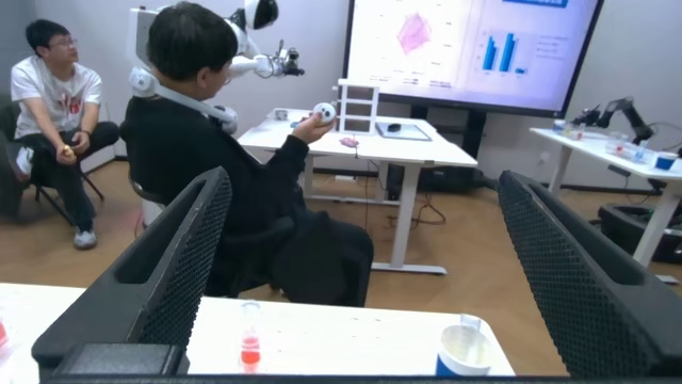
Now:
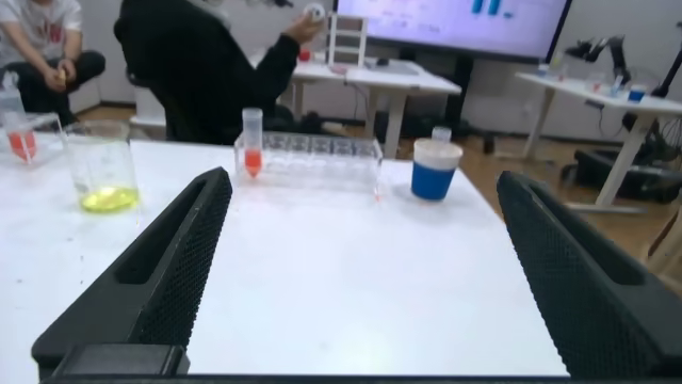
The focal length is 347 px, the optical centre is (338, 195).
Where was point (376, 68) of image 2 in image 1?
[388, 135]
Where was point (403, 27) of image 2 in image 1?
[414, 84]
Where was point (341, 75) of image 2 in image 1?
[352, 148]
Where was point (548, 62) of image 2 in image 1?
[563, 116]
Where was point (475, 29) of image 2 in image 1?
[487, 85]
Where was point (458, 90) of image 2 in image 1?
[473, 161]
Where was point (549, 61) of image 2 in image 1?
[564, 115]
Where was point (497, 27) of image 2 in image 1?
[509, 83]
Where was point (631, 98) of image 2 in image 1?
[659, 166]
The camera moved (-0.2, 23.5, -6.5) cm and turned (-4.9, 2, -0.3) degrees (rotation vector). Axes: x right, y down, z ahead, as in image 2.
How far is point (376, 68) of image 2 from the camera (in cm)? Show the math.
Match in image 1: (388, 135)
Lens distortion: small
Without the rotation = (388, 135) rotated by (4.9, -2, 0.3) degrees = (377, 104)
Parallax in y = 104 - 68 = 36 px
Pixels from centre = 104 - 195 = -91 px
Depth = (focal length · move down - pixels from centre · move ahead) / parallax = (347 · 23.5 - (-91) · (-6.5)) / 36 = (8154.5 - 591.5) / 36 = 7563 / 36 = 210.1 cm
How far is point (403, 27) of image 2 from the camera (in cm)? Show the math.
Match in image 1: (414, 84)
Lens distortion: small
Without the rotation = (414, 84) rotated by (4.9, -2, 0.3) degrees = (404, 52)
Parallax in y = 52 - 27 = 25 px
Pixels from centre = 52 - 195 = -143 px
Depth = (focal length · move down - pixels from centre · move ahead) / parallax = (347 · 23.5 - (-143) · (-6.5)) / 25 = (8154.5 - 929.5) / 25 = 7225 / 25 = 289.0 cm
